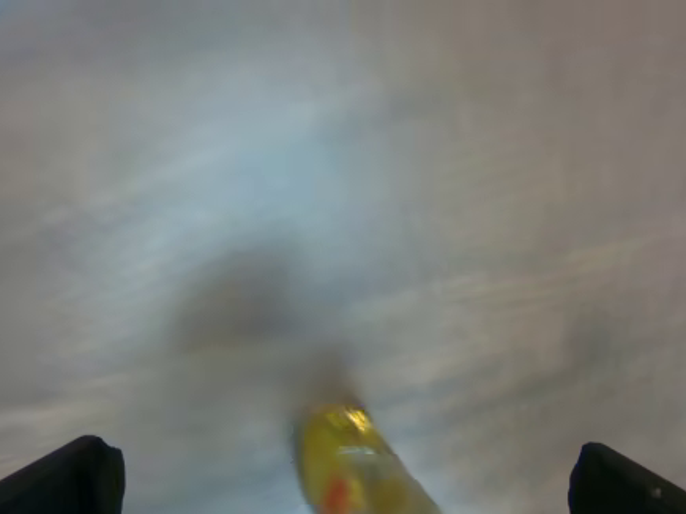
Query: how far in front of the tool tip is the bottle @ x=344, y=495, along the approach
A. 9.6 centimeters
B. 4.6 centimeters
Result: A
